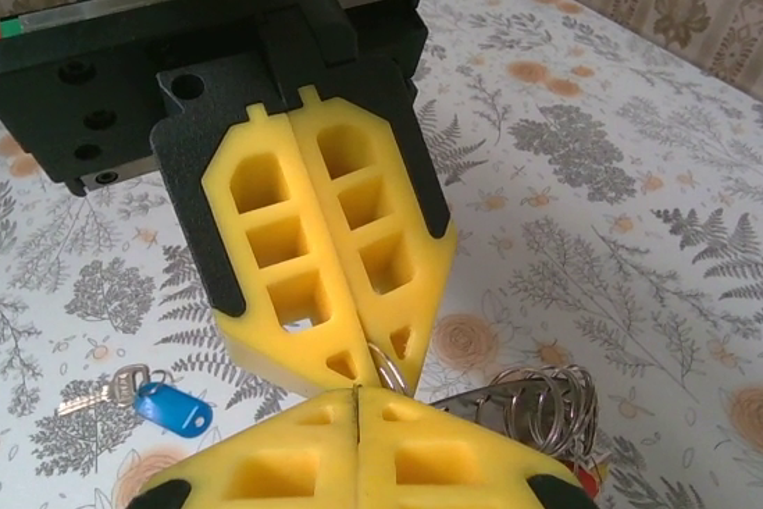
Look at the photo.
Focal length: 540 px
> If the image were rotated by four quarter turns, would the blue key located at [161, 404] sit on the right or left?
left
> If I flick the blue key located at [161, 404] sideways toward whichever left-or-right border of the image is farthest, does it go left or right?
right
